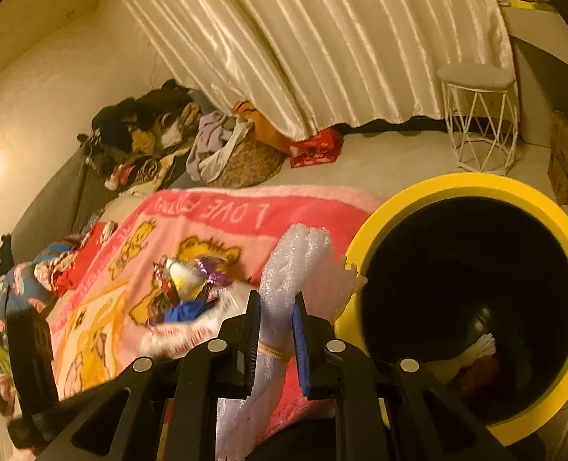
Query: Please tell me the depth of the point at [268, 388] as seen from the camera. Roughly is fine.
Result: 105 millimetres.
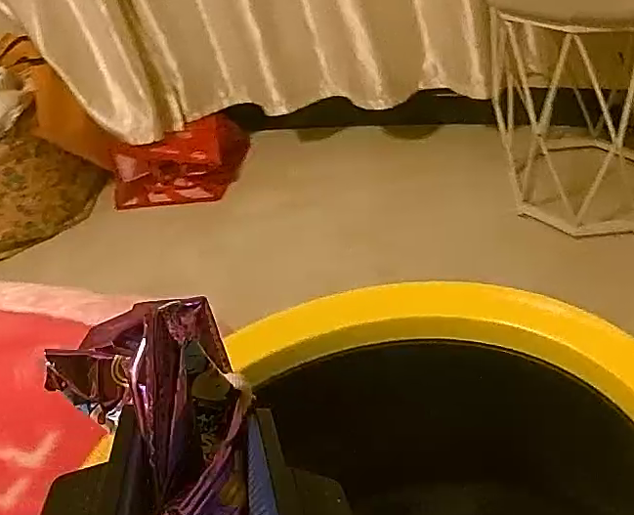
Query: Please tell me the depth of the point at [244, 21] as seen from the camera. Roughly is fine.
Result: 1317 millimetres.
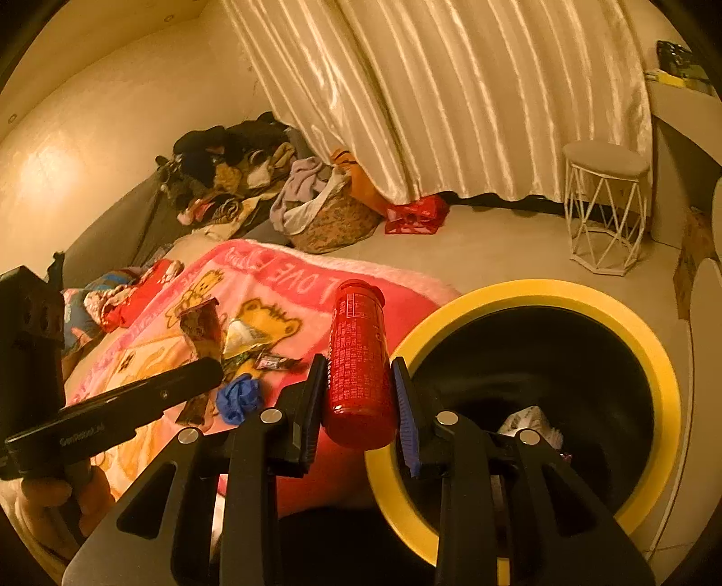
Query: Please tell me the depth of the point at [367, 125] as seen from the camera. Roughly is fine.
Result: 1231 millimetres.
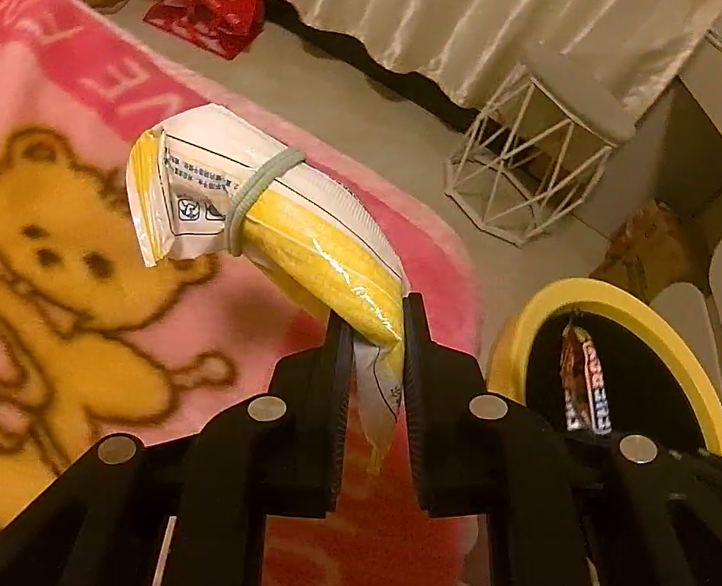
Query: Please tell me the depth of the point at [118, 76] as seen from the camera. Roughly is fine.
Result: 274 millimetres.
